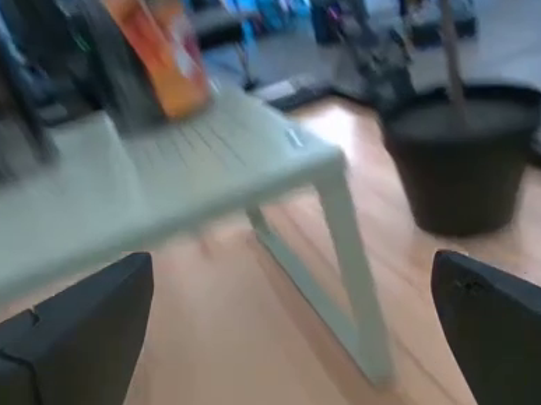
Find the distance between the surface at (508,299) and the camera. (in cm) 8.2
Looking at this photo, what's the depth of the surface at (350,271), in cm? 23.1
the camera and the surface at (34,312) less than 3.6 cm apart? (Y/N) N.
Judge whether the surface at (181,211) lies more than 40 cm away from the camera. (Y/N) N.
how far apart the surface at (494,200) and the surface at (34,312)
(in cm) 33.6
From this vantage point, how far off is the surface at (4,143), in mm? 266
